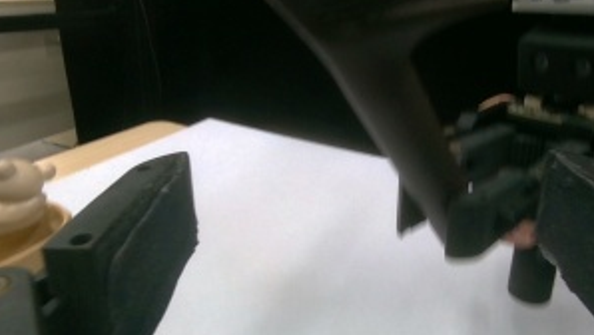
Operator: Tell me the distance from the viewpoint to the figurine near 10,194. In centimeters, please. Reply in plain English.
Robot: The estimated depth of the figurine near 10,194 from the camera is 24 centimetres.
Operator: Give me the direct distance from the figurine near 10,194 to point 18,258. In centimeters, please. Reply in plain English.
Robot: distance from the figurine near 10,194 to point 18,258 is roughly 5 centimetres
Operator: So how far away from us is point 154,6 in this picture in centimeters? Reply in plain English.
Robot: Point 154,6 is at a depth of 137 centimetres.
